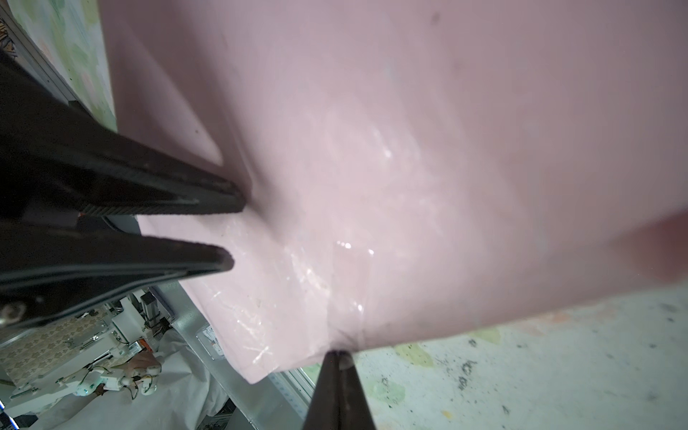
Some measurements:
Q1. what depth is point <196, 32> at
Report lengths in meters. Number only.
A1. 0.059

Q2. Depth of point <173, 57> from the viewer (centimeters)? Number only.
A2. 6.8

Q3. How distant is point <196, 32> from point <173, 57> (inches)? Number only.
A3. 0.6

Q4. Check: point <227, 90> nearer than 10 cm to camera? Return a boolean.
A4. true

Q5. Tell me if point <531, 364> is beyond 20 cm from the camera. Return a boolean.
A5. false

